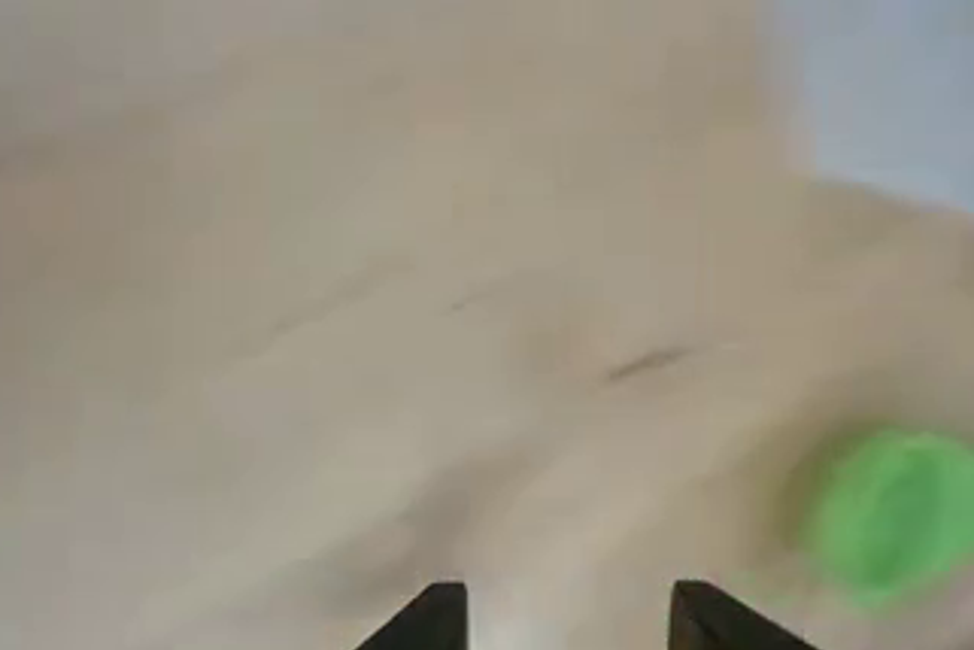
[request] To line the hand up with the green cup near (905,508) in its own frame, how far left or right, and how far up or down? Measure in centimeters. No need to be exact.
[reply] Right: 13 centimeters and down: 7 centimeters
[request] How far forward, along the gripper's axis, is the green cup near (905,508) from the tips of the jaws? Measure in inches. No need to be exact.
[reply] Around 8 inches
